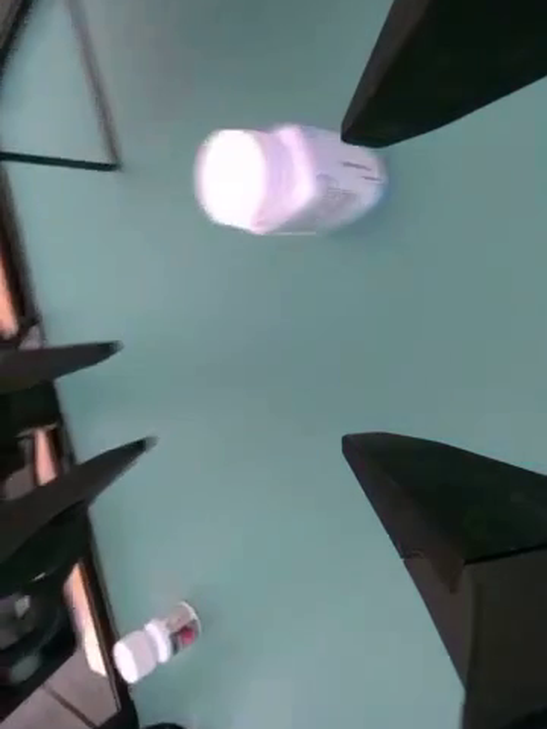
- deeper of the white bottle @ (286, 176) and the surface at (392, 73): The white bottle @ (286, 176)
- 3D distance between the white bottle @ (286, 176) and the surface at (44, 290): 42.5 cm
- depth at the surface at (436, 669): 27.6 cm
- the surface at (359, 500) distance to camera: 29.2 cm
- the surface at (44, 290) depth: 53.4 cm
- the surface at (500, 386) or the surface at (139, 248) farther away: The surface at (139, 248)
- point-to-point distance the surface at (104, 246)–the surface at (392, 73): 40.2 cm
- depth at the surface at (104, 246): 43.7 cm
